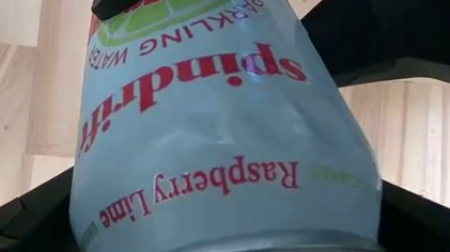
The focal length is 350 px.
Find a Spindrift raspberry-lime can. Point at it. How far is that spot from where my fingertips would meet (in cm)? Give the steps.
Where the fingertips would meet: at (213, 165), depth ~ 10.9 cm
Spindrift raspberry-lime can: at (214, 116), depth ~ 6.4 cm
Forward = object depth - fingertip depth = 6.4 - 10.9 = -4.5 cm
Right of the fingertips ~ -0.4 cm
Down from the fingertips ~ -1.7 cm
Total distance = sqrt(forward**2 + right**2 + down**2) = sqrt((-4.5)**2 + (-0.4)**2 + (-1.7)**2) = 4.8 cm
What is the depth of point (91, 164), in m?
0.072
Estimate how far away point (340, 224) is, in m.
0.060
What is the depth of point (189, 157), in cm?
6.2
